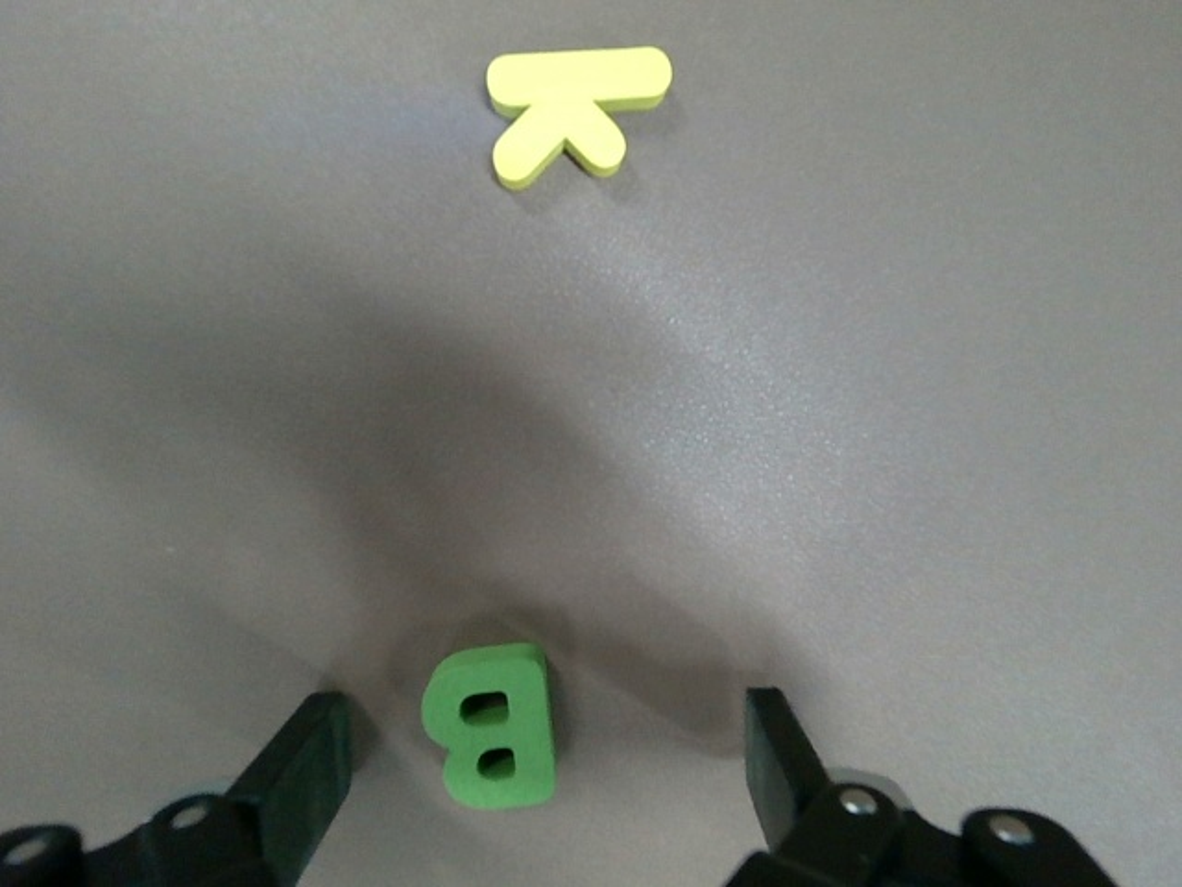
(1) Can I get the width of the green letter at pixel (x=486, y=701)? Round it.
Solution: 0.02 m
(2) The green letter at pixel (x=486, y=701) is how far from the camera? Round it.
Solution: 0.14 m
